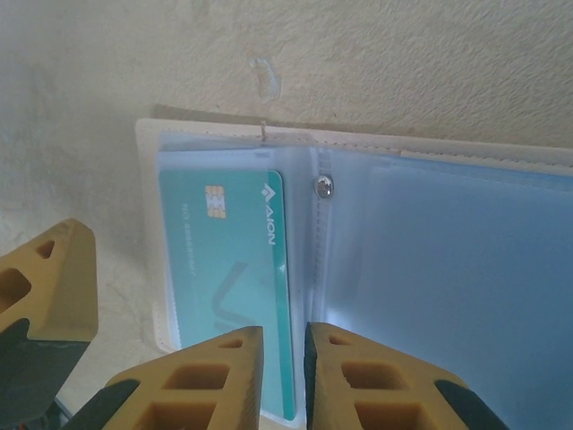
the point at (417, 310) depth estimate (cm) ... 9.6
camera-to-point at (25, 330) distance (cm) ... 9.3
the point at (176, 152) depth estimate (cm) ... 12.9
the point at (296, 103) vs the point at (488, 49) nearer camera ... point at (488, 49)
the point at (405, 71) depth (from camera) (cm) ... 8.6
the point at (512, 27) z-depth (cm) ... 7.2
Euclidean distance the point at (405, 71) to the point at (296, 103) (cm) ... 3.2
